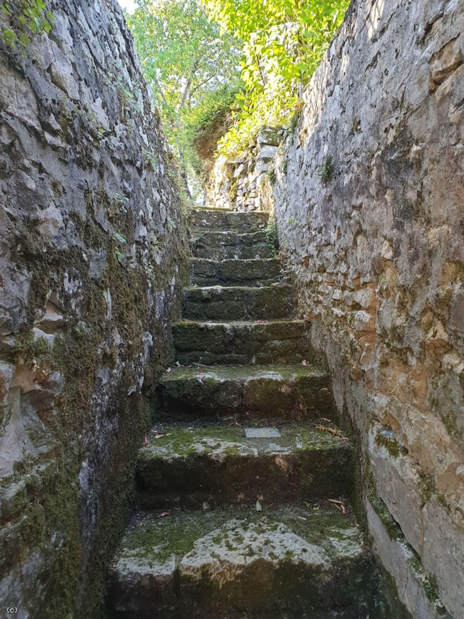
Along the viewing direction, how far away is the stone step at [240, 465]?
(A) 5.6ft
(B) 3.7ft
(A) 5.6ft
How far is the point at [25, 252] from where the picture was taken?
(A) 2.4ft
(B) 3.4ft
(B) 3.4ft
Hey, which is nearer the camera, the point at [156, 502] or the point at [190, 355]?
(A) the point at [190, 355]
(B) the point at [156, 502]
(B) the point at [156, 502]
